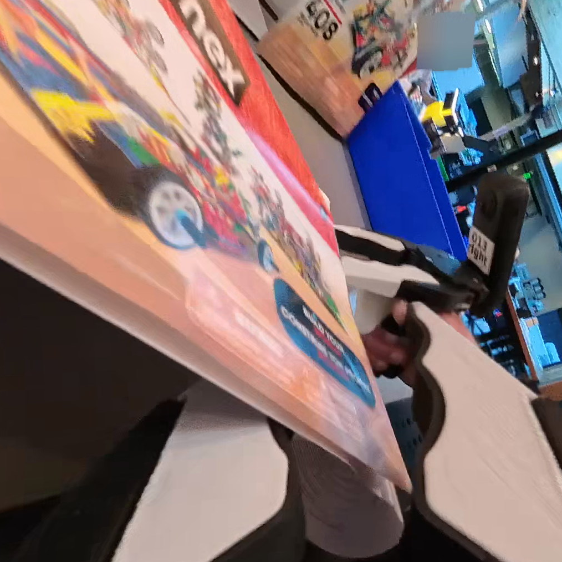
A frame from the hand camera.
Input: The spot at pixel (98,280) from the spot at pixel (86,369), distance?
A) 28 cm
B) 15 cm
Output: B
Input: Depth estimate for the spot at pixel (86,369), please.
A) 20 cm
B) 14 cm
C) 9 cm
Output: A
Input: Give me the depth of the spot at pixel (98,280).
A) 20 cm
B) 10 cm
C) 14 cm
D) 7 cm
Output: D
Input: What is the true 3D distance from the spot at pixel (394,154) to the spot at pixel (500,261)?
A) 89 cm
B) 142 cm
C) 35 cm
D) 56 cm
Output: C
Input: depth of the spot at pixel (203,415)
A) 5 cm
B) 3 cm
C) 16 cm
D) 9 cm
Output: D
Input: What's the camera depth reading for the spot at pixel (500,261)?
A) 35 cm
B) 70 cm
Output: A
